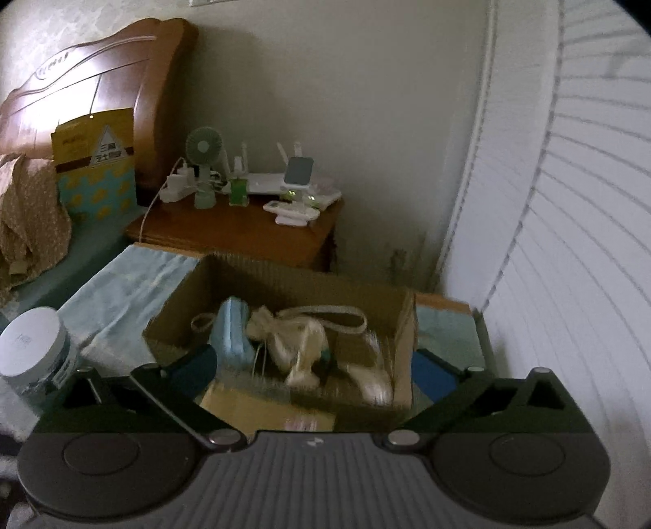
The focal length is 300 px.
### Judging by depth only, is the surface at (119, 135) nearer to the viewer than the open cardboard box at (386, 309)?
No

### Judging by depth only, is the surface at (129, 180) nearer to the viewer than the blue mask at (233, 326)?
No

### Judging by depth only, is the surface at (314, 127) nearer to the viewer than the cream cloth at (300, 350)?
No

